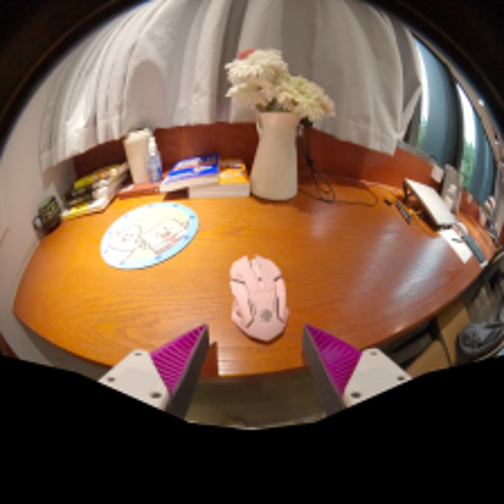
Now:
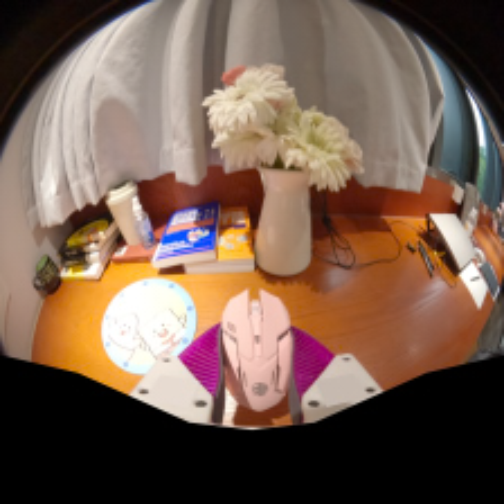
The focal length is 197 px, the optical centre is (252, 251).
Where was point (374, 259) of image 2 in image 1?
[353, 202]
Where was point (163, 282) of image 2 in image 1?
[167, 204]
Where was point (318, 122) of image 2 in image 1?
[302, 83]
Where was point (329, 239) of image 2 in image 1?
[314, 185]
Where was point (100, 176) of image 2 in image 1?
[125, 118]
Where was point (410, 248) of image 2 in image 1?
[387, 202]
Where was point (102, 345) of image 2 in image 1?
[99, 254]
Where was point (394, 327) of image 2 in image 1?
[377, 244]
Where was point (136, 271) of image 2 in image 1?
[141, 200]
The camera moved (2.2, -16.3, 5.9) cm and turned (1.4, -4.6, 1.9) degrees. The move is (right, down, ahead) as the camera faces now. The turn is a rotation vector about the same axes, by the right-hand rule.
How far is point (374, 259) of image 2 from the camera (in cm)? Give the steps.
In image 1: (353, 202)
Lens distortion: too large to triangulate
Estimated depth ≈ 43.0 cm
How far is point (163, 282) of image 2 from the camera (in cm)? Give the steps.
In image 1: (167, 204)
Lens distortion: too large to triangulate
Estimated depth ≈ 39.0 cm
